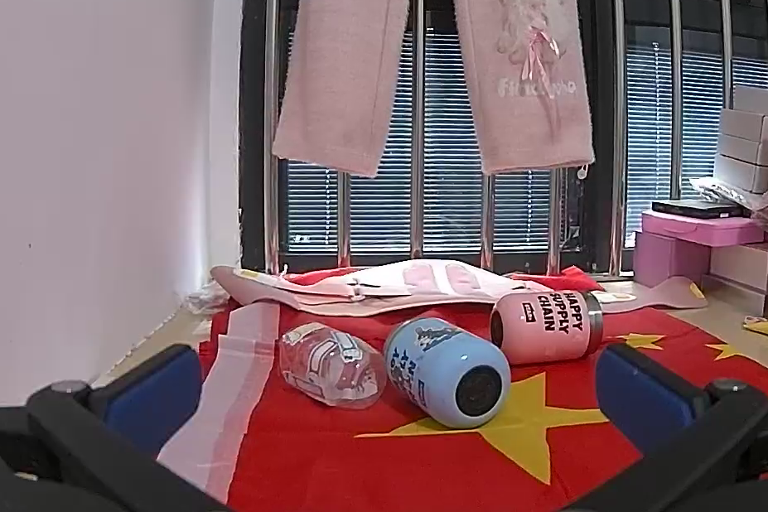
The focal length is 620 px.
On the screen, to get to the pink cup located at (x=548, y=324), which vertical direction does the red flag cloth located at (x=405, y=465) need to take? up
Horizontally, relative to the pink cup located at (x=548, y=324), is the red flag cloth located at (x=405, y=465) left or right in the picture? left
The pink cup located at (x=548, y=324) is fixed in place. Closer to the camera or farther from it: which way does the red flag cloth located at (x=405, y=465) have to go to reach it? farther
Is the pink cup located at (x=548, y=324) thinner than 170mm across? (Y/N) Y
